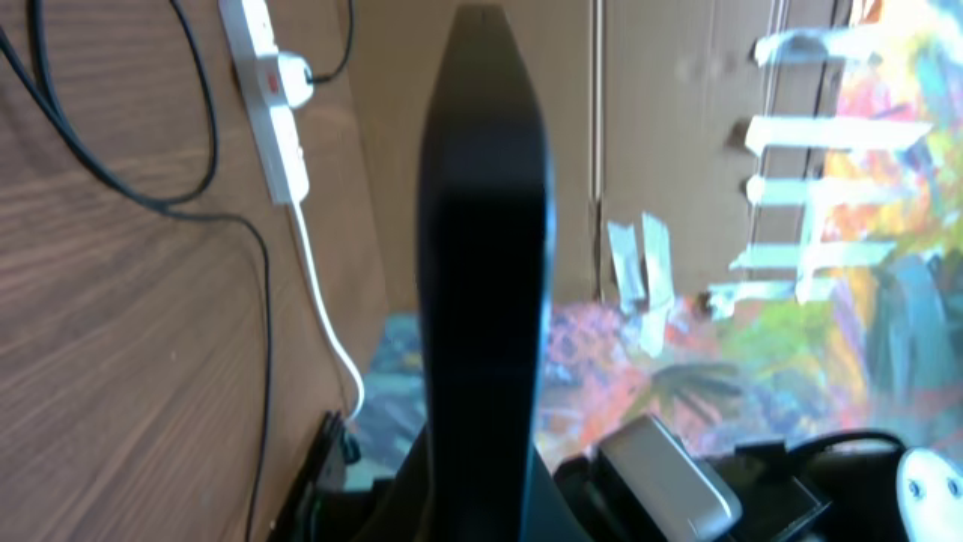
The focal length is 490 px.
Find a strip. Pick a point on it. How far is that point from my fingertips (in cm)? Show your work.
Where the fingertips would meet: at (477, 445), depth ≈ 9.5 cm
Strip: at (840, 133), depth ≈ 89.5 cm
Ahead = object depth - fingertip depth = 89.5 - 9.5 = 80.0 cm
Right of the fingertips ≈ 66.2 cm
Down from the fingertips ≈ -29.0 cm
Total distance = sqrt(ahead^2 + right^2 + down^2) = sqrt(80.0^2 + 66.2^2 + (-29.0)^2) = 107.8 cm
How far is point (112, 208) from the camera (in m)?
0.313
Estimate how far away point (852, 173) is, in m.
0.926
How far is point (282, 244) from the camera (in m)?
0.551
